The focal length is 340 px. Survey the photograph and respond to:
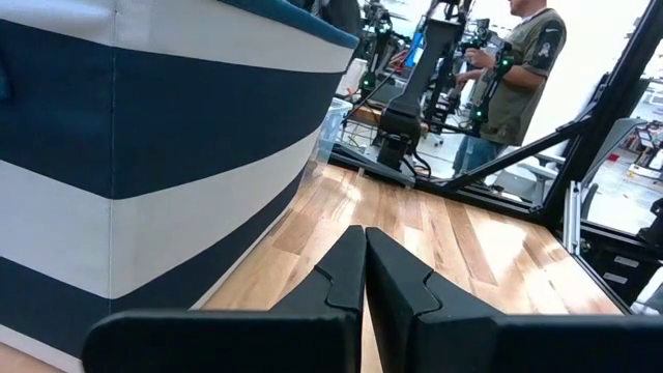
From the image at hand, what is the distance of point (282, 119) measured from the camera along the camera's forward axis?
0.907 feet

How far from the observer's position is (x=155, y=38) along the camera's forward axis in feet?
0.435

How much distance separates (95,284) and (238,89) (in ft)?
0.435

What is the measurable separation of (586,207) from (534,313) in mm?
470

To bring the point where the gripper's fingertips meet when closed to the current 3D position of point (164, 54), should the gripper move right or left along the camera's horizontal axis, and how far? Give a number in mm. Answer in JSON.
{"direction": "left", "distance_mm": 81}

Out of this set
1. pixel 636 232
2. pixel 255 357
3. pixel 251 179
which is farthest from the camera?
pixel 636 232

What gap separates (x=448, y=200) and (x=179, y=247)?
0.669 meters

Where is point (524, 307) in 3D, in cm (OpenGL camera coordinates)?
(25.3, -15.6, -44.2)

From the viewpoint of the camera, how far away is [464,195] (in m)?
0.785

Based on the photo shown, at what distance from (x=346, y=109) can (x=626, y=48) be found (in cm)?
53.7

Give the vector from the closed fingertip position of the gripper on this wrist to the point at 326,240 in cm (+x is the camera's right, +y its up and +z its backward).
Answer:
(-2.0, -5.2, -35.6)

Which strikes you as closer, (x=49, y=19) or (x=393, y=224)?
(x=49, y=19)

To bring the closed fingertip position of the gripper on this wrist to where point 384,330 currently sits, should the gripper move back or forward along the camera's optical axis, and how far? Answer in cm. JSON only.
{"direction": "back", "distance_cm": 3.0}

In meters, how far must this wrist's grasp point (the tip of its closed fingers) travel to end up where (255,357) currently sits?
0.076

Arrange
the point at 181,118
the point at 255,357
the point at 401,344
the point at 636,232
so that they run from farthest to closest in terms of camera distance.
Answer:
1. the point at 636,232
2. the point at 181,118
3. the point at 401,344
4. the point at 255,357

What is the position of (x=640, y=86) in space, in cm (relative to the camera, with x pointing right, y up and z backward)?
(58.2, 19.6, -63.1)

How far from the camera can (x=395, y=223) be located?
586 mm

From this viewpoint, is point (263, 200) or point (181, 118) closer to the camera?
point (181, 118)

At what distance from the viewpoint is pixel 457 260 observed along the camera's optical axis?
1.685 feet

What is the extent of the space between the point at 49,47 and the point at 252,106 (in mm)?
104

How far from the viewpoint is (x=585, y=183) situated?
72.5 cm

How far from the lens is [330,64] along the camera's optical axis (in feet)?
1.040

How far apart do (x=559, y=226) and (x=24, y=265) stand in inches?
34.98

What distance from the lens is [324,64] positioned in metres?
0.303

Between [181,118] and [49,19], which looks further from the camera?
[181,118]

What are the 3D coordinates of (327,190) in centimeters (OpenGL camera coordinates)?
(-1.2, -0.1, -64.2)

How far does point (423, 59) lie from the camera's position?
2.523ft
